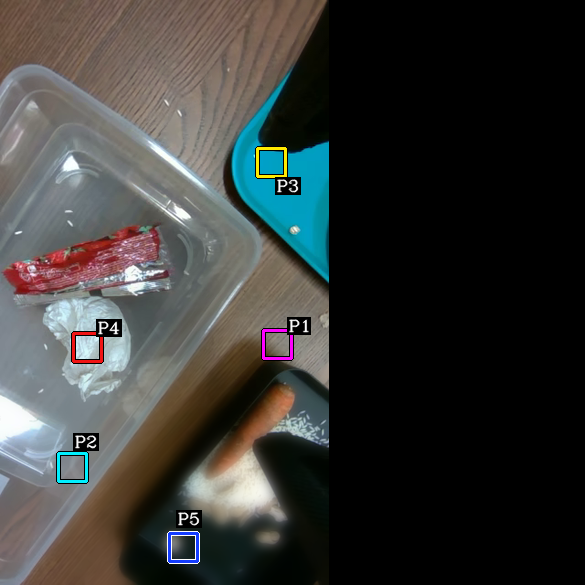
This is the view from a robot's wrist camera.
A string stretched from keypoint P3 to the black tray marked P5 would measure 16.7 inches.
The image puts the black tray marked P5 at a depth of 13.0 inches.
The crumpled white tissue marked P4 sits 9.7 inches from the camera.
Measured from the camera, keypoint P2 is 12.3 inches away.
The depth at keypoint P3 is 11.2 inches.
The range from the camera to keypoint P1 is 12.3 inches.
